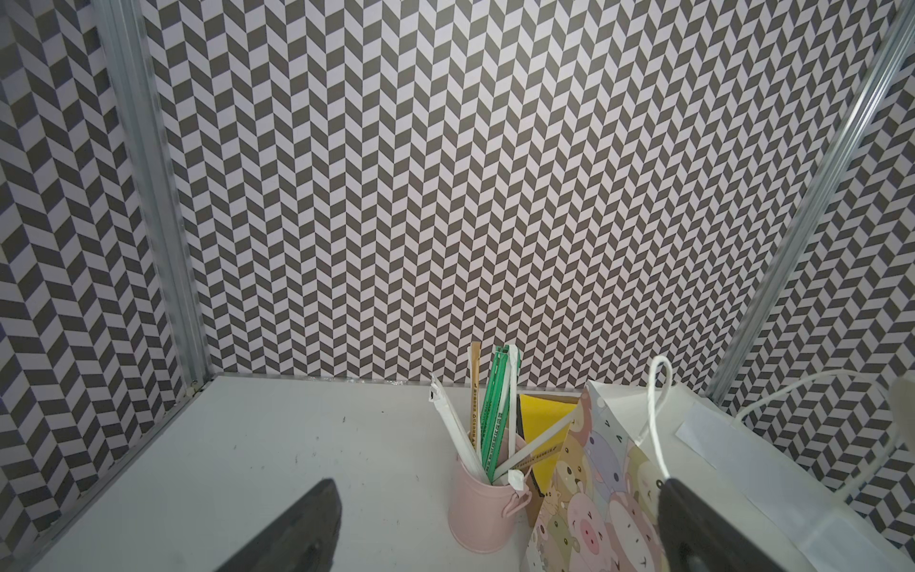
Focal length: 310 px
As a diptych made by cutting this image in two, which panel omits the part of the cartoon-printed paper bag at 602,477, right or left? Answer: left
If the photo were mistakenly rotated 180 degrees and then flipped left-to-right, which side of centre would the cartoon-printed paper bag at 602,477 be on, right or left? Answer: right
